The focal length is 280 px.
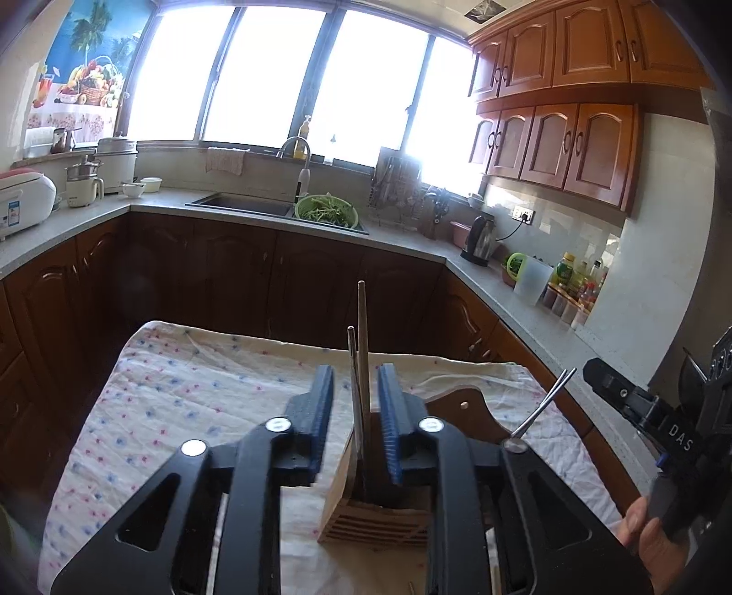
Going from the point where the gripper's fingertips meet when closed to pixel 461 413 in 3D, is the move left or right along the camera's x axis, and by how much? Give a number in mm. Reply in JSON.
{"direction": "right", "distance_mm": 83}

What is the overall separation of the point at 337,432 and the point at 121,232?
120.3cm

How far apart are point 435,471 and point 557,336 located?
0.873 meters

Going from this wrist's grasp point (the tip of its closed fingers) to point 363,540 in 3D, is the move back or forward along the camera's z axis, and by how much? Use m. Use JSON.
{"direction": "forward", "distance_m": 0.051}

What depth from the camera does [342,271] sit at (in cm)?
116.8

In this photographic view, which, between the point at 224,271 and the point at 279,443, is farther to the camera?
the point at 224,271

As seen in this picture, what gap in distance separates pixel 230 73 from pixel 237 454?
2.071m

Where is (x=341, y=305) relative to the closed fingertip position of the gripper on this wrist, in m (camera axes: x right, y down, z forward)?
(-0.045, -0.015, 1.109)

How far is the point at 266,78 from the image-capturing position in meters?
1.319

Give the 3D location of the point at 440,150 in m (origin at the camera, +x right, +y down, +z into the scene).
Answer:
(0.598, -1.005, 1.643)

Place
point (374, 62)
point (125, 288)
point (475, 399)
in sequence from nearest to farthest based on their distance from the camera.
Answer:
point (475, 399) → point (125, 288) → point (374, 62)

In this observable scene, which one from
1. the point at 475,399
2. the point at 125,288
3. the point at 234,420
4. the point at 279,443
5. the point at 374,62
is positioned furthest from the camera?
the point at 374,62

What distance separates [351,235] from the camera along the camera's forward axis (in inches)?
43.35

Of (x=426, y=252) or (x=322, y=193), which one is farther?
(x=322, y=193)

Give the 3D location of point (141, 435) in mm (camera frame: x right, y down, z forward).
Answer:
(-246, 157, 233)

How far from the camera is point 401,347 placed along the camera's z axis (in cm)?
138.1

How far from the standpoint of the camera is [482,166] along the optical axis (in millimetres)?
1373

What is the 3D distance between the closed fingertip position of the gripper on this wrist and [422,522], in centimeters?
13.9

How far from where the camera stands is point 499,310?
797mm

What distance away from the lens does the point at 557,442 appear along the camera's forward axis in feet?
1.191

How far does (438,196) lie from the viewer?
56.79 inches

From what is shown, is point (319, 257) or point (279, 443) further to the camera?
point (319, 257)

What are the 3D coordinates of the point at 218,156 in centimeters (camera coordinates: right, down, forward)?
(-75.8, -81.8, 132.6)

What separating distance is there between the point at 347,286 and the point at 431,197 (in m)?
0.725

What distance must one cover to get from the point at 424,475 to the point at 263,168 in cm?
163.7

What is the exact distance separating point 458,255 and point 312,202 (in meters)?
0.763

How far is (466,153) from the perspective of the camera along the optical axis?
4.981 ft
